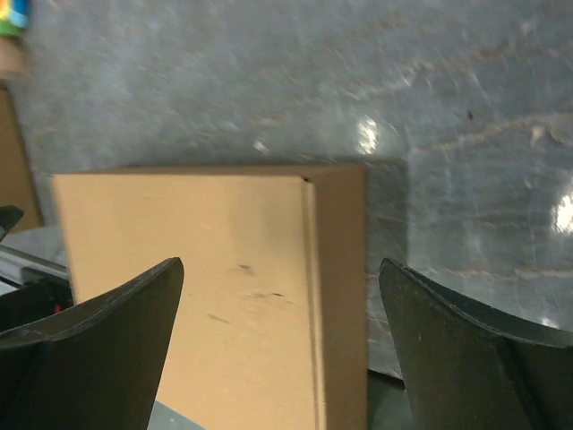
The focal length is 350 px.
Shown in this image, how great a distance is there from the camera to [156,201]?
22.0 cm

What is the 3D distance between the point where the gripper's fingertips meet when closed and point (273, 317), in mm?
48

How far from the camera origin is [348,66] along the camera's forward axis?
0.19 meters

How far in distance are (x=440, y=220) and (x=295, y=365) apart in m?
0.11

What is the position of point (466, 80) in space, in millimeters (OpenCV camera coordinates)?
(86, -64, 164)

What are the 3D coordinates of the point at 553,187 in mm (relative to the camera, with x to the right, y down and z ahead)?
(120, -13, 155)

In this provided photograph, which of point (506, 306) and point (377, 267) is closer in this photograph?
point (506, 306)

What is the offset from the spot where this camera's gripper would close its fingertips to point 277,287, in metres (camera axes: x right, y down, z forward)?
(-0.002, 0.015, 0.029)

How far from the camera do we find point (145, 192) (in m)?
0.22

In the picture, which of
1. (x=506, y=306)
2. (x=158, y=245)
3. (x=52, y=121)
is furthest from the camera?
(x=52, y=121)

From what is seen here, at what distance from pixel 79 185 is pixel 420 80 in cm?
25.4

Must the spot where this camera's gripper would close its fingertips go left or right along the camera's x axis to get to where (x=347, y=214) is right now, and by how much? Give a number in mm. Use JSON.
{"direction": "right", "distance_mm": 35}

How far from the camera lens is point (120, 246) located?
10.16 inches

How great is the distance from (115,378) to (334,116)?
0.559 ft

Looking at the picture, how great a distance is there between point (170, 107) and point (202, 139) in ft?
0.14

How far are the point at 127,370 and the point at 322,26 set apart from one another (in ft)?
0.63

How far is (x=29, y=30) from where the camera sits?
0.38 m

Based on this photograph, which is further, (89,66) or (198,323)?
(89,66)

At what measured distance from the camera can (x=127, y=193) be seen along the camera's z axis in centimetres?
23.6

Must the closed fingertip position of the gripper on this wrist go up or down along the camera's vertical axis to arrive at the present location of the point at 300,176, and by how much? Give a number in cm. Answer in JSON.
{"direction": "up", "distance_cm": 3.9}

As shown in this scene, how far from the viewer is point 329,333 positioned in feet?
0.58

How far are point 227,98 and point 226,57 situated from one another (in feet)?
0.09

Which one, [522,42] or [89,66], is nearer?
[522,42]

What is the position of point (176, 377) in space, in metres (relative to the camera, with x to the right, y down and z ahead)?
(-0.080, 0.119, 0.256)

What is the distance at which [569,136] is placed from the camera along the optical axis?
5.83 inches

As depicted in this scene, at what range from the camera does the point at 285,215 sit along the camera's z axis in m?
0.16

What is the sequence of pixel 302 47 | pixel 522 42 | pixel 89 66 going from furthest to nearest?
pixel 89 66 → pixel 302 47 → pixel 522 42
